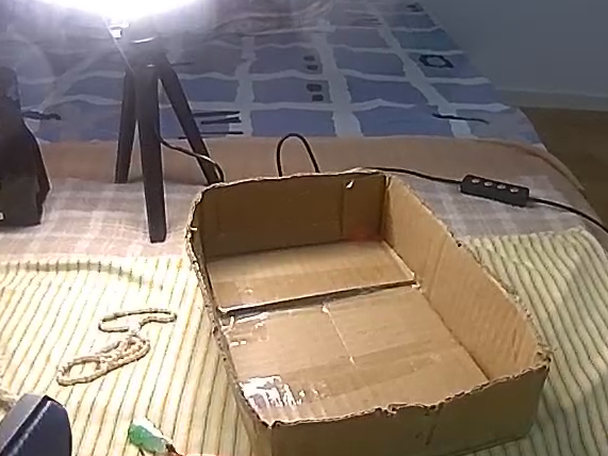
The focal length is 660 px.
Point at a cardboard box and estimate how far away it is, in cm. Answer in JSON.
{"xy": [370, 341], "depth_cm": 44.4}
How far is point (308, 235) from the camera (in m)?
0.552
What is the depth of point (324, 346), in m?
0.437
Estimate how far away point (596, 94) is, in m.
1.972
